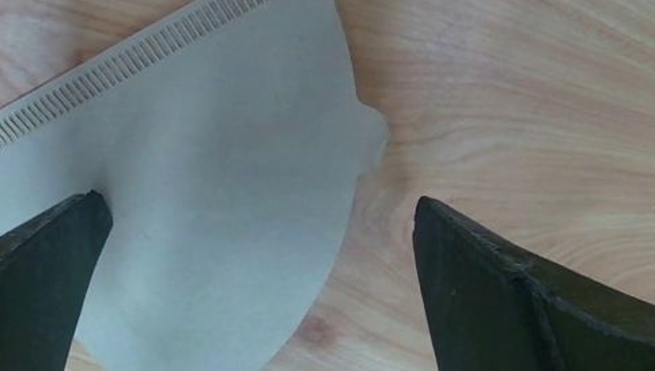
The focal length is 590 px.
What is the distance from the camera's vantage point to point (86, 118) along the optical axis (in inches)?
5.51

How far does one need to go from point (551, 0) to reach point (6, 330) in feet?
0.44

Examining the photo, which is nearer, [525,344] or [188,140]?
[525,344]

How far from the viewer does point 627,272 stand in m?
0.19

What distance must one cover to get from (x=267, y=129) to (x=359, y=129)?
24 mm

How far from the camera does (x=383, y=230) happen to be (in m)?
0.17

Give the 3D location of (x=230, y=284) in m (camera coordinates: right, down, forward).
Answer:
(-0.029, 0.029, 0.171)

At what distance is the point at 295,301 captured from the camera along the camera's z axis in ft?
0.58

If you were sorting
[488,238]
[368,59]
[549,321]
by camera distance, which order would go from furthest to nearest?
[368,59] → [488,238] → [549,321]

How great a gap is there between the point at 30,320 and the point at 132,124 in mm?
56

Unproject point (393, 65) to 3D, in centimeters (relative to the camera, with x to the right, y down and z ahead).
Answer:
(1.6, -2.9, 14.5)

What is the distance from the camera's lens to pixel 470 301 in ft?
0.38

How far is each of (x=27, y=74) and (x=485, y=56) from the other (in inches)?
4.38

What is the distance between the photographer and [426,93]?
0.492 feet

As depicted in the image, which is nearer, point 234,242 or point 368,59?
point 368,59

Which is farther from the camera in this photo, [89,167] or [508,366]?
[89,167]

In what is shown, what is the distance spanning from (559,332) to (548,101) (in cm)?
8.7

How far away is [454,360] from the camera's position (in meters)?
0.12

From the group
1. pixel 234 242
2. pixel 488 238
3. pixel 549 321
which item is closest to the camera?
pixel 549 321

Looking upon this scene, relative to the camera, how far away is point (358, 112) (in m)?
0.15

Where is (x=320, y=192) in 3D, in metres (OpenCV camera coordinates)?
(-0.003, 0.002, 0.160)

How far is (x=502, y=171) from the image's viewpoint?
16.5 centimetres
